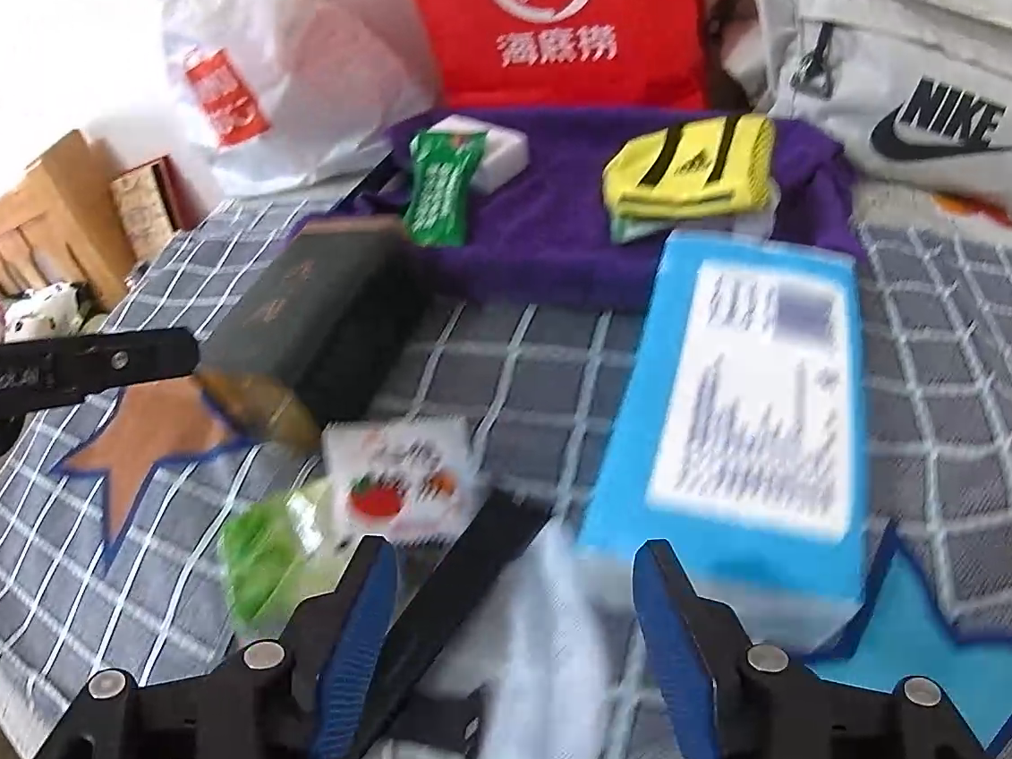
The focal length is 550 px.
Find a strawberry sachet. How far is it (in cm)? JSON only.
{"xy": [404, 481], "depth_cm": 22.5}
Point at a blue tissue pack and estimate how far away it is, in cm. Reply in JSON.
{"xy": [744, 410], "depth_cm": 17.1}
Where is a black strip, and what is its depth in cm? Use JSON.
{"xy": [458, 607], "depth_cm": 20.6}
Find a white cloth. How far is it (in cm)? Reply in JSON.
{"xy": [548, 660], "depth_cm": 18.6}
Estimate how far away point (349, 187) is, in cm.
45.3
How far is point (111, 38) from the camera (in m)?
0.514
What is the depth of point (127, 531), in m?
0.259
